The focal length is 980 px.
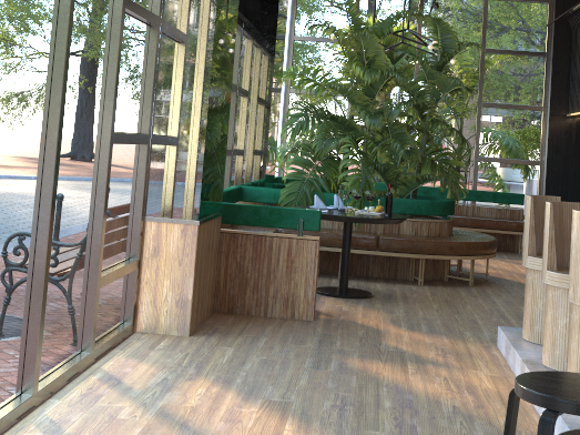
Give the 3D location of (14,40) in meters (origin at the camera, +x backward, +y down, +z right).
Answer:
(-4.27, -0.77, -1.21)

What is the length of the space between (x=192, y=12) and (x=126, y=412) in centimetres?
291

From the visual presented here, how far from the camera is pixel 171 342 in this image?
21.9 feet

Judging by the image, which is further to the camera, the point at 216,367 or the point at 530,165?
the point at 530,165

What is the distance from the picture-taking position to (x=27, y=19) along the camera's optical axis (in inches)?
173

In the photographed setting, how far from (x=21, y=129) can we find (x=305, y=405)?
2086 mm

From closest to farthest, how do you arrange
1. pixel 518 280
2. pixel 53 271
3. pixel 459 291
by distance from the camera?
pixel 53 271, pixel 459 291, pixel 518 280

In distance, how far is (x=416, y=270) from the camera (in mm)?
10668

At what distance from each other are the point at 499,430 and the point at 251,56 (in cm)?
637

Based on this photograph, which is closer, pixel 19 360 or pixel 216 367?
pixel 19 360

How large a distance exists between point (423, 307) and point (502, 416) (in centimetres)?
341

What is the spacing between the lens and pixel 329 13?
14.8 meters

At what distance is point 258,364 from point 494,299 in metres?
4.10

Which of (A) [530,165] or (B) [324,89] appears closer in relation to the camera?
(B) [324,89]

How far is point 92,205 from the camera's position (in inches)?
228

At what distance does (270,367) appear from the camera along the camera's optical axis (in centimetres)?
616

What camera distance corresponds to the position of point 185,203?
22.4 feet

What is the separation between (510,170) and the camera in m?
14.7

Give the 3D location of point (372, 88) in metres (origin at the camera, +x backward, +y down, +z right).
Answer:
(-11.05, -1.45, 0.93)

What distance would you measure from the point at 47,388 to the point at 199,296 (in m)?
2.11

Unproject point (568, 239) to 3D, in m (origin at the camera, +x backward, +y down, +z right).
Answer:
(-6.24, 0.13, 1.74)

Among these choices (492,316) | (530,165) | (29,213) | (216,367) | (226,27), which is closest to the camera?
(29,213)

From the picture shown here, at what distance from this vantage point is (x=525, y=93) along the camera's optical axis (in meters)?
14.6
